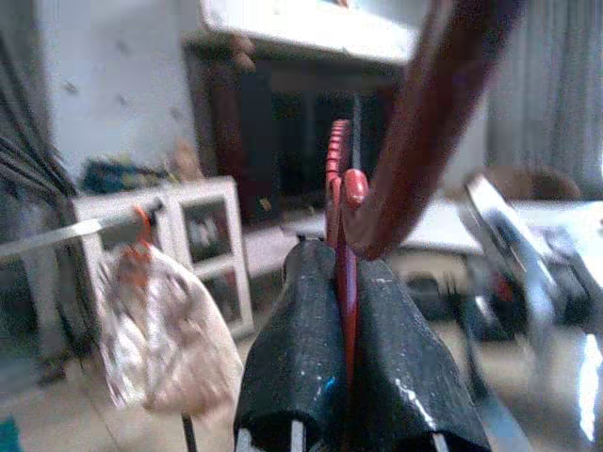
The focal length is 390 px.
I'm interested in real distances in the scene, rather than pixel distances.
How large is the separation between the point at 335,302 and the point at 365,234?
1.5cm

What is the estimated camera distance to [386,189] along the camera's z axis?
0.193 feet

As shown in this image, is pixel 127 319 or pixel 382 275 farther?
pixel 127 319

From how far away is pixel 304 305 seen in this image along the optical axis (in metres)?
0.066

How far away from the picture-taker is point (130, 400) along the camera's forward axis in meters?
0.780

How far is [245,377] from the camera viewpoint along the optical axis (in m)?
0.063

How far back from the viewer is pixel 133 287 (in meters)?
0.815

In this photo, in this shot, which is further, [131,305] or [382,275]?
[131,305]

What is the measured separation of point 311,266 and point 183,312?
0.747 metres

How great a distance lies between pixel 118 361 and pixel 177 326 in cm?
15.6

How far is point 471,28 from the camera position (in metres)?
0.051

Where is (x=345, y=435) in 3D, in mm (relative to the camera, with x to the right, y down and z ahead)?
(6, 33, 59)

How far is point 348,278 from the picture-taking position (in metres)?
0.075

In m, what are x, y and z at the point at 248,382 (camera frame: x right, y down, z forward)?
(-0.009, 0.025, 0.062)

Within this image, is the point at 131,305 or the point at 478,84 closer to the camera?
the point at 478,84

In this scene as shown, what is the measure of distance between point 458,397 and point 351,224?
31 millimetres

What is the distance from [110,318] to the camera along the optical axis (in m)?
0.815

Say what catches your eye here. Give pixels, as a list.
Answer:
- red hanger (415, 141)
